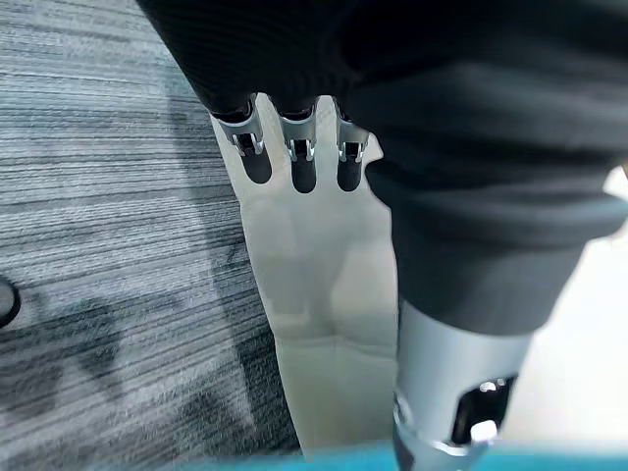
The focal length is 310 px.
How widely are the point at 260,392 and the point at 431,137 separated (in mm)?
440

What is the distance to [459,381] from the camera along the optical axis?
0.217 ft

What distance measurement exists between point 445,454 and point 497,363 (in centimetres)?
2.8

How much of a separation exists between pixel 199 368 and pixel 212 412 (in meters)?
0.06

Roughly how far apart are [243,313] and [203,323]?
2.16 inches

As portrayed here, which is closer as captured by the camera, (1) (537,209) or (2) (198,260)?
(1) (537,209)

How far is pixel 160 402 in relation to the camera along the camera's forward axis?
0.37m

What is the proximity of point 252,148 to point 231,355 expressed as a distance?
0.34 meters

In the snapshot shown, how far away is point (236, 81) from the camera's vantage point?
7.8 cm

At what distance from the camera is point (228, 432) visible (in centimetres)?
39.4

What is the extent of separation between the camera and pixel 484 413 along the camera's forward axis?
68 mm

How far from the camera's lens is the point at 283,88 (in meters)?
0.08

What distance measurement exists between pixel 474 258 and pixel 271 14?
5.8cm

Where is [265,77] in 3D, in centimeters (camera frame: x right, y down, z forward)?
(-1.3, -4.2, 7.4)

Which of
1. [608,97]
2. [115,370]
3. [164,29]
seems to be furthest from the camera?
[115,370]

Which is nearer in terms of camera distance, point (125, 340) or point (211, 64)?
point (211, 64)

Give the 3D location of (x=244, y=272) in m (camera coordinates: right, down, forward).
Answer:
(-0.113, 0.029, 0.456)

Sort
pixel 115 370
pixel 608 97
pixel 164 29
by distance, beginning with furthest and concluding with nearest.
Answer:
pixel 115 370 > pixel 164 29 > pixel 608 97

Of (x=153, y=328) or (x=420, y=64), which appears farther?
(x=153, y=328)

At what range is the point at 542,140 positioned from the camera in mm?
44

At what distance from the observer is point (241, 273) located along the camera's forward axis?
1.489 feet

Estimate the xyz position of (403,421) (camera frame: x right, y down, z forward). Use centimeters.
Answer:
(2.1, 4.3, 7.8)

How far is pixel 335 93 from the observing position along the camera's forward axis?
72mm
